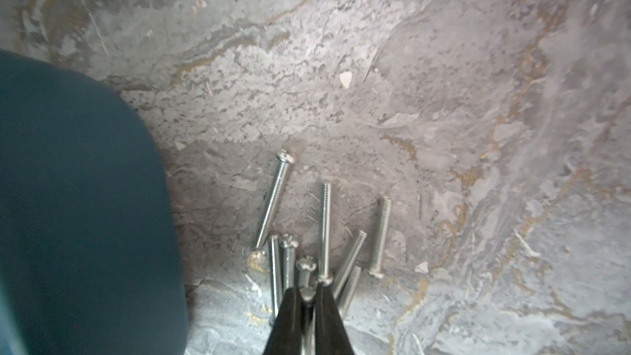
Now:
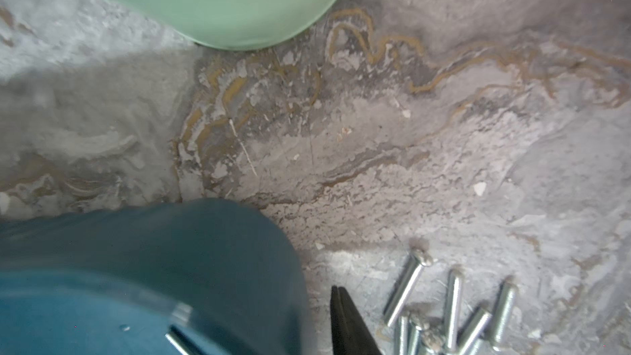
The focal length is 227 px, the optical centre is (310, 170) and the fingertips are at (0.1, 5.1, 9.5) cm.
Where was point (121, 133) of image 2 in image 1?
out of view
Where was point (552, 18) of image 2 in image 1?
out of view
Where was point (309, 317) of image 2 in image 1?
[174, 238]
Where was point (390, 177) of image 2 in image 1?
[250, 61]
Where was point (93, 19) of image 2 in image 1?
out of view
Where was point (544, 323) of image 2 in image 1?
[431, 253]
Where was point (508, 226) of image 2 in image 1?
[380, 127]
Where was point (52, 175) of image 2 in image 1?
out of view
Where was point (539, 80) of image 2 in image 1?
out of view
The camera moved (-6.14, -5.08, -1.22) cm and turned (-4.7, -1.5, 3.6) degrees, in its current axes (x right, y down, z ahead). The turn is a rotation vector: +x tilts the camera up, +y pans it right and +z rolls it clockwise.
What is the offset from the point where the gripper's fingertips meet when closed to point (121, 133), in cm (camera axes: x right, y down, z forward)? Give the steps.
In image 1: out of view, so can't triangulate
Depth ≈ 10.6 cm
Right of the camera = (x − centre x) × depth / focal length = (121 − 310) × 10.6 / 227 = -8.8 cm
Down from the camera = (y − centre y) × depth / focal length = (133 − 170) × 10.6 / 227 = -1.7 cm
Offset = (right, down, depth) − fingertips = (-8.8, -1.7, 10.6) − (0.1, 5.1, 9.5) = (-8.9, -6.8, 1.1) cm
Between the fingers? no
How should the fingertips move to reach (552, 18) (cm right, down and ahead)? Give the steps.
In image 1: out of view, so can't triangulate
Depth ≈ 8.3 cm
Right of the camera ≈ 9.0 cm
Down from the camera ≈ -5.2 cm
Offset = (right, down, depth) − fingertips = (9.0, -5.2, 8.3) − (0.1, 5.1, 9.5) = (8.9, -10.3, -1.2) cm
Between the fingers? no
